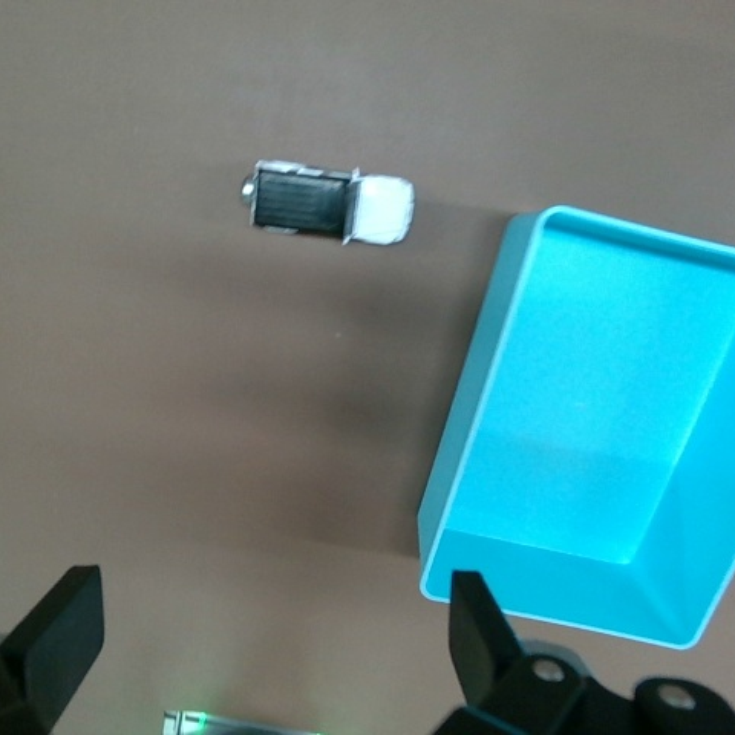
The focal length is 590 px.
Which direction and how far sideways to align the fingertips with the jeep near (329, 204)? right by 2.1 cm
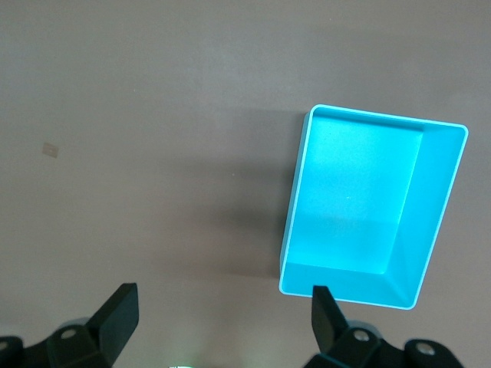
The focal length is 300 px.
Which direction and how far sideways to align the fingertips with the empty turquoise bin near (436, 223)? right by 32.0 cm
